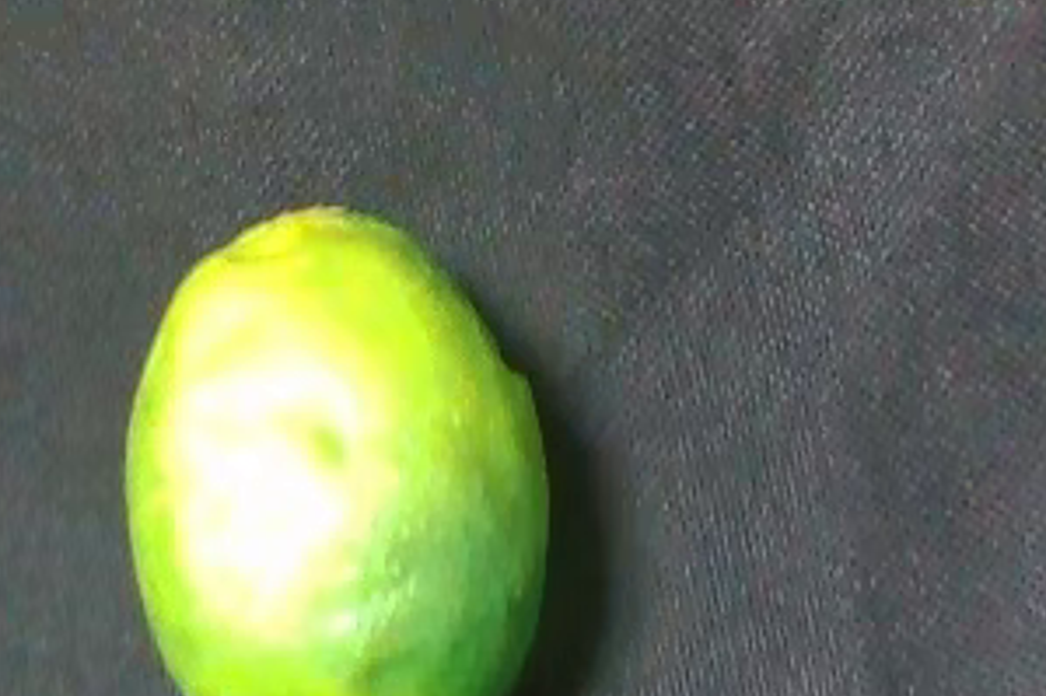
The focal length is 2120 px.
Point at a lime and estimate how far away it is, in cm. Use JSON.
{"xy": [337, 508], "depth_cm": 29.4}
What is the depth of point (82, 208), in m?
0.360
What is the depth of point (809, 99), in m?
0.353
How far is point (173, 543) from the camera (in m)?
0.304
